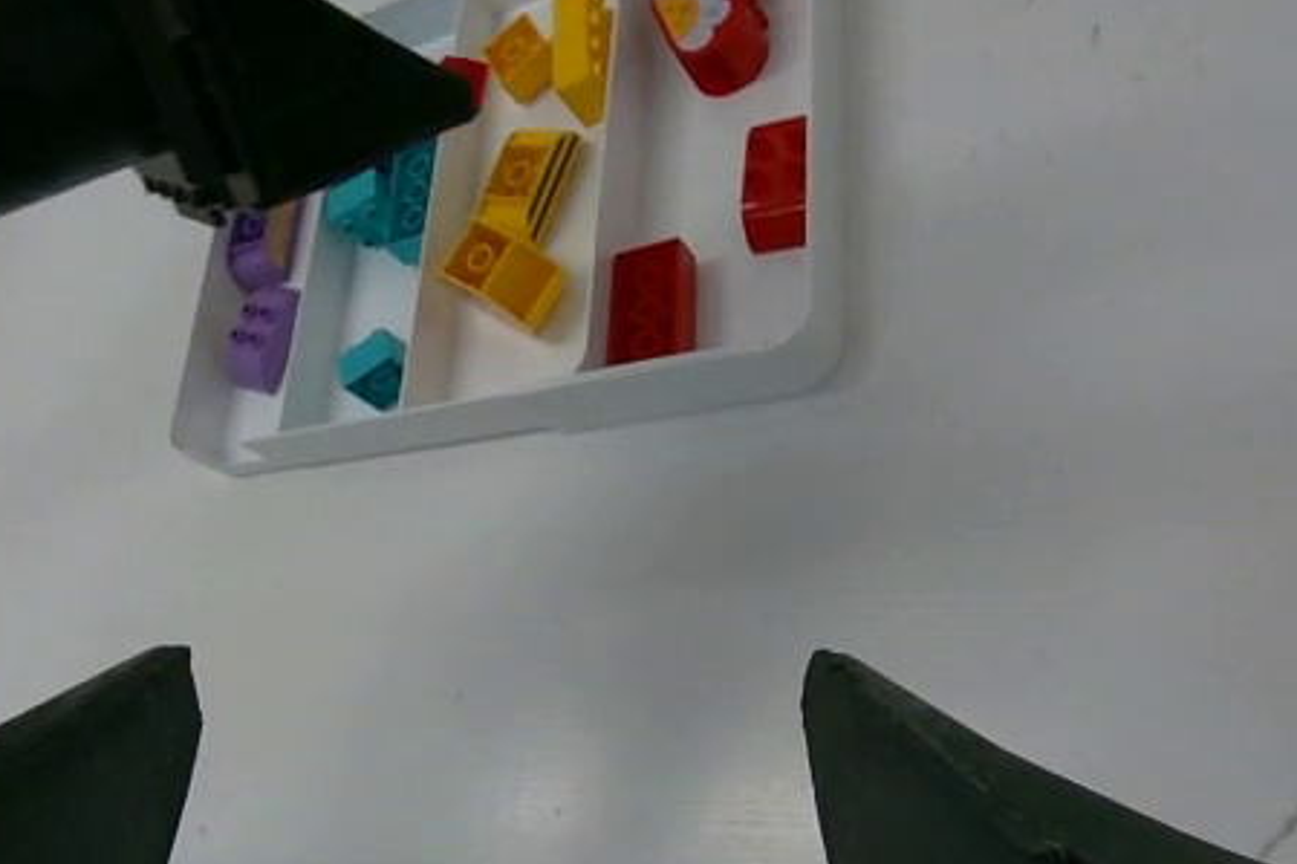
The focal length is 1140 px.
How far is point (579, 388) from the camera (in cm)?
47.8
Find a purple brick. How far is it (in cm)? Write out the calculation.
Pixel: (267, 319)
Edge pixels: (250, 387), (269, 291)
Apparent size = √((269 - 250)² + (387 - 291)²) = 98 px
Physical size ≈ 5.5 cm
Depth = focal length · physical size / apparent size = 1140 · 5.5 / 98 = 64.0 cm
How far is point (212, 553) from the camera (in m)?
0.622
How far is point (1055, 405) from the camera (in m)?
0.410
